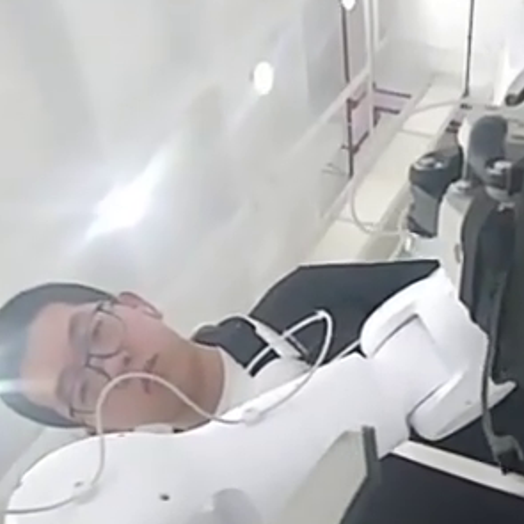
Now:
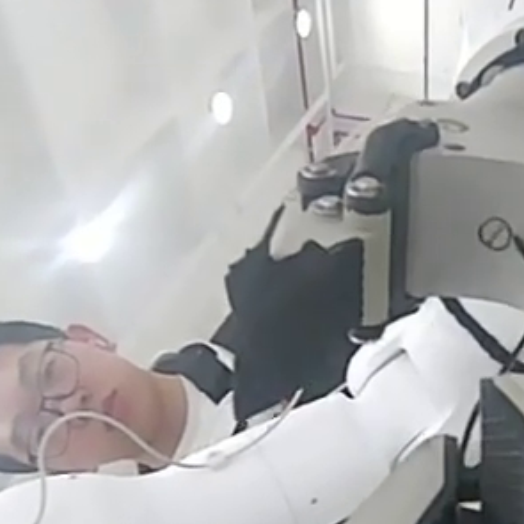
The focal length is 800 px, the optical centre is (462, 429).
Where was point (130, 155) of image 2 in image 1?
[171, 121]
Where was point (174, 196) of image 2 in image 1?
[211, 163]
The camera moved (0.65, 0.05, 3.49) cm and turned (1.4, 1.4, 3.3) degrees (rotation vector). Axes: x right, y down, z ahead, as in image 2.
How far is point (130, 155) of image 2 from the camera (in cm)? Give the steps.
Match in image 1: (171, 121)
Lens distortion: small
Without the rotation = (171, 121) rotated by (-1.4, -1.4, -3.3) degrees = (135, 158)
Shift in x = 135 - 130 = 5 px, too small to triangulate
Estimated depth ≈ 494.3 cm
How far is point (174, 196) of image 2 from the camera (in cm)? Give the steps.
Match in image 1: (211, 163)
Lens distortion: small
Without the rotation = (211, 163) rotated by (-1.4, -1.4, -3.3) degrees = (177, 198)
Shift in x = 177 - 174 = 3 px, too small to triangulate
Estimated depth ≈ 535.5 cm
